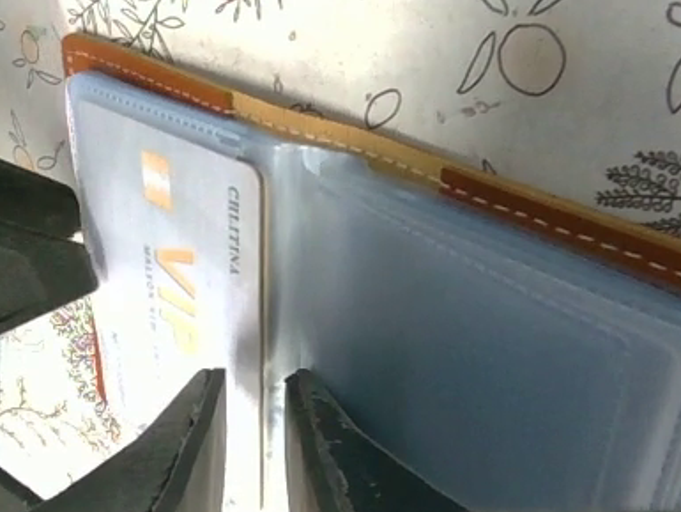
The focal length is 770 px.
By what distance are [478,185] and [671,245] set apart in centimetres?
2.7

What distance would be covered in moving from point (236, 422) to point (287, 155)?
0.215ft

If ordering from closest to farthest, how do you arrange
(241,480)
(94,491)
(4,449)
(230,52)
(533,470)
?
(94,491) < (533,470) < (230,52) < (241,480) < (4,449)

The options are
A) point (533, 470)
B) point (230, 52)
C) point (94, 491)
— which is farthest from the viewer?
point (230, 52)

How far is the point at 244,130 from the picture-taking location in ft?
0.44

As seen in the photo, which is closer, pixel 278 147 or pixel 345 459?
pixel 345 459

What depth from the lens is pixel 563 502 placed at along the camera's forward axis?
0.359 feet

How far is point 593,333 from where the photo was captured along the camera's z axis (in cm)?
10.0

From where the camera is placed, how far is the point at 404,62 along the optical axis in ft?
0.38

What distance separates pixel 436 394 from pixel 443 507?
40 mm

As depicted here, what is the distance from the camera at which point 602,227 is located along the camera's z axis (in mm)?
103

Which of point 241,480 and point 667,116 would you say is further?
point 241,480

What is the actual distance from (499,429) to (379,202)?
0.124 ft

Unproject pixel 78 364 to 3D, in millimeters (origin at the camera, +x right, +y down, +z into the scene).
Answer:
(-82, 34, 231)

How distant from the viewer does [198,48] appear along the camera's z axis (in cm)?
14.3

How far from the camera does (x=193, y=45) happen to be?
5.66 inches

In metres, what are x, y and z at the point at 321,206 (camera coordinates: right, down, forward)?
(-0.004, -0.008, 0.126)

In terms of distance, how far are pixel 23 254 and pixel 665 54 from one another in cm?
12.6

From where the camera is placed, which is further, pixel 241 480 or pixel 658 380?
pixel 241 480

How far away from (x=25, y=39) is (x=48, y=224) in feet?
0.15

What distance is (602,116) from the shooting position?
0.10 meters

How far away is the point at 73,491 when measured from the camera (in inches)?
3.26

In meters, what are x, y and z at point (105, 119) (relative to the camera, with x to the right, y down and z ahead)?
(-0.049, -0.028, 0.156)
